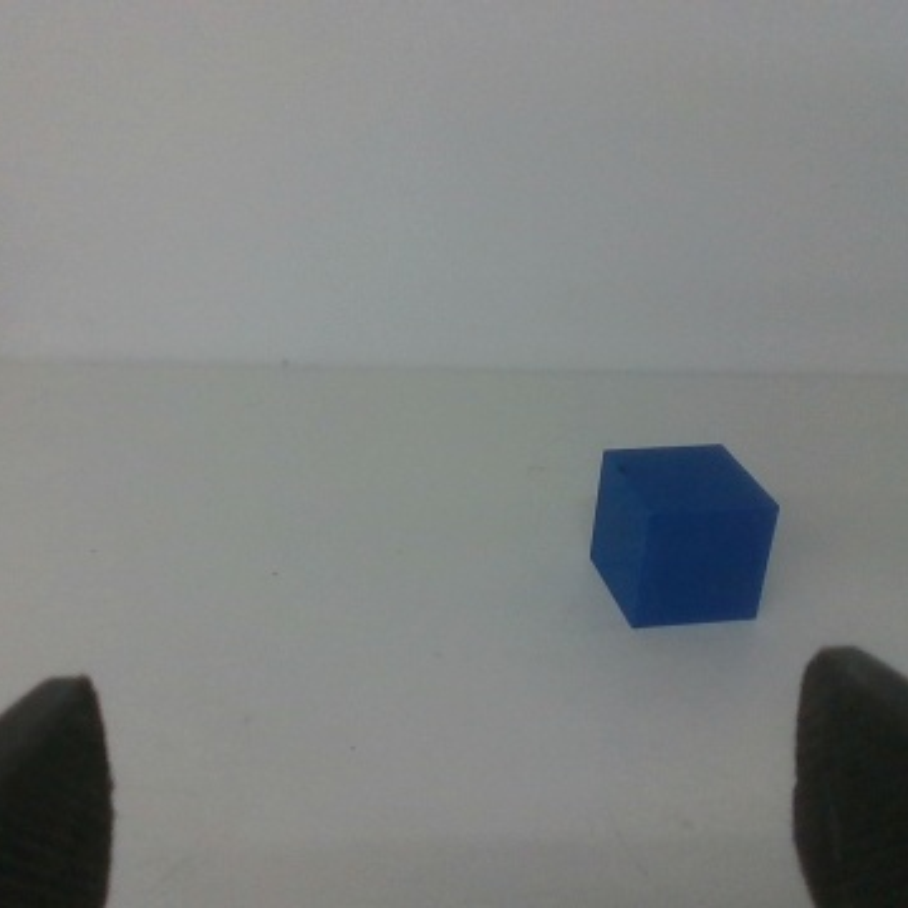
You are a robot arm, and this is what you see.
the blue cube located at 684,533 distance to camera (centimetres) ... 42
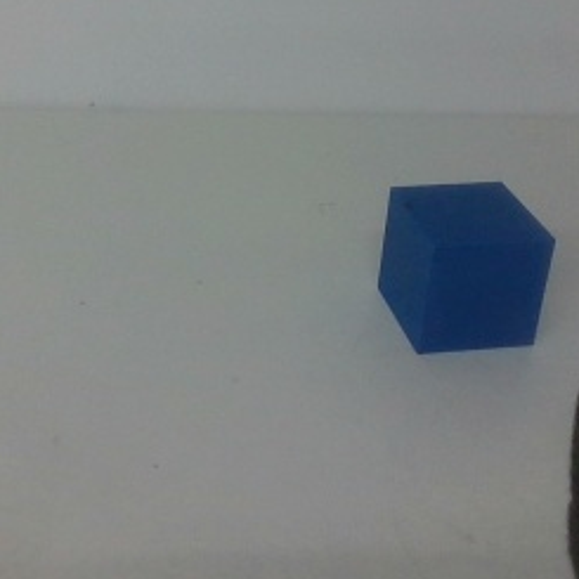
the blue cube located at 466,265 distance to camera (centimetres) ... 42
